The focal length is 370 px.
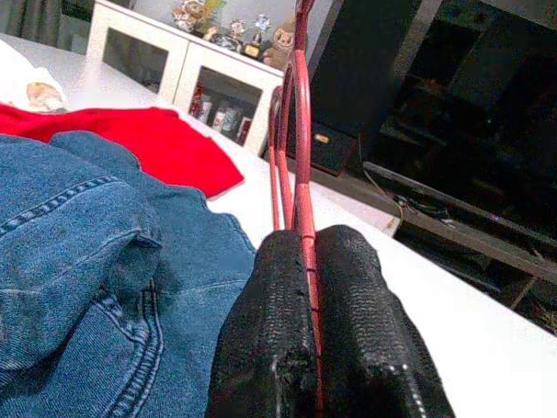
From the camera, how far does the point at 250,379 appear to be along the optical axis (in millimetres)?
56

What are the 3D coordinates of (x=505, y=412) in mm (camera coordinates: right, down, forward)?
(200, 180, 330)

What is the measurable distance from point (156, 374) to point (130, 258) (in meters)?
0.07

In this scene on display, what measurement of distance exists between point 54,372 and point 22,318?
26mm

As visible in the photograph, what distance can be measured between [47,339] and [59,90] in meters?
0.55

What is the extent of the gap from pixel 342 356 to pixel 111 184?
0.720 ft

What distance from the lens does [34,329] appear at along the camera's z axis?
151mm

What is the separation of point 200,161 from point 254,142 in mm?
830

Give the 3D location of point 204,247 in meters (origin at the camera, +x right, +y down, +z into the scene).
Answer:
(-0.067, 0.035, 0.335)

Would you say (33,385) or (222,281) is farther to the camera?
(222,281)

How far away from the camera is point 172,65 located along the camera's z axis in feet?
4.35

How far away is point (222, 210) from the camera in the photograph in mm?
486

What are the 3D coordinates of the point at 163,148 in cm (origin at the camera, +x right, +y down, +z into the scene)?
(-16.5, -8.7, 52.8)

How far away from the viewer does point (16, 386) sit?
0.477 ft

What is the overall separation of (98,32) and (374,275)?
1.57m

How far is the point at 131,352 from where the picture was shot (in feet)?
0.57

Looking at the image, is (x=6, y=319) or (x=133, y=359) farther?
(x=133, y=359)

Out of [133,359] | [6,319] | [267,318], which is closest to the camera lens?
[267,318]

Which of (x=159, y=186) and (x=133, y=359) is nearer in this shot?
(x=133, y=359)

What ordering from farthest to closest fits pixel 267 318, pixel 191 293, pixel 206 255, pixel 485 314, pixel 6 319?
1. pixel 485 314
2. pixel 206 255
3. pixel 191 293
4. pixel 6 319
5. pixel 267 318

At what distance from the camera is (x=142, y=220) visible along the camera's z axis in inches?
8.65

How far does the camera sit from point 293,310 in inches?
2.53

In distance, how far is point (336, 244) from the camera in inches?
3.35
